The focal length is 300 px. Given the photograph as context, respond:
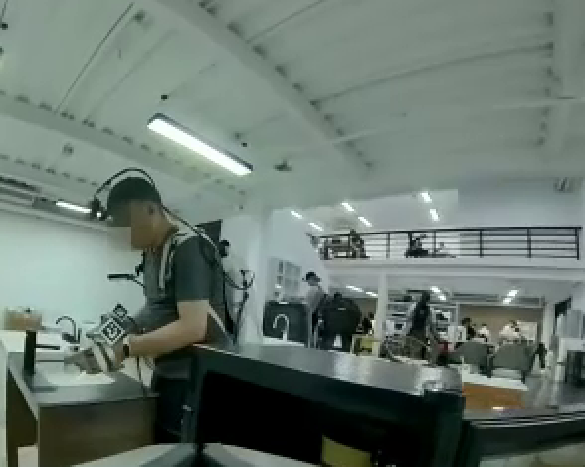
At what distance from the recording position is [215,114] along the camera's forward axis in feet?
9.248

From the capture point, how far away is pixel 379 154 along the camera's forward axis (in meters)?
3.420

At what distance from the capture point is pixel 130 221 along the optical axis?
0.974 meters

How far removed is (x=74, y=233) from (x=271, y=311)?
4050 millimetres

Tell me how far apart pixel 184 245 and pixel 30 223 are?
534.2 centimetres

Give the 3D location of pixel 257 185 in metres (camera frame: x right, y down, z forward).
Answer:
(-0.486, -0.698, 4.389)

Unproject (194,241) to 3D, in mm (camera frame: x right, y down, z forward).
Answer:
(-339, 21, 1008)

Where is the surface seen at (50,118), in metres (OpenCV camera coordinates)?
(-2.375, -1.339, 2.429)

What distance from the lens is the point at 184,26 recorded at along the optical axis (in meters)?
1.600

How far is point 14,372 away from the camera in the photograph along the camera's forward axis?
83.4 cm

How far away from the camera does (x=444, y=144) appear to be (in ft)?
10.091

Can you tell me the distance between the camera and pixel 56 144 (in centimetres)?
304.2

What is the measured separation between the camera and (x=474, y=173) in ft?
10.472

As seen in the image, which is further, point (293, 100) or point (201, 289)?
point (293, 100)

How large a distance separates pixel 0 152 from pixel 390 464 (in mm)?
5127

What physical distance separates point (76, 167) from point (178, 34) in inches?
118.22

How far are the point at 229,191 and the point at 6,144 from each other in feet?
10.671

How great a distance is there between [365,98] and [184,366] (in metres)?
2.519

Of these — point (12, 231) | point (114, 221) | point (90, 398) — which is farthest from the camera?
point (12, 231)

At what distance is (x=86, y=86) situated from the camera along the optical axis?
7.294ft

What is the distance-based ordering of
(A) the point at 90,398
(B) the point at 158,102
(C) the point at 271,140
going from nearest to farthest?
(A) the point at 90,398
(B) the point at 158,102
(C) the point at 271,140

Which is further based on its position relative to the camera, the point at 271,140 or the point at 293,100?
the point at 271,140

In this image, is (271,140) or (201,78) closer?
(201,78)
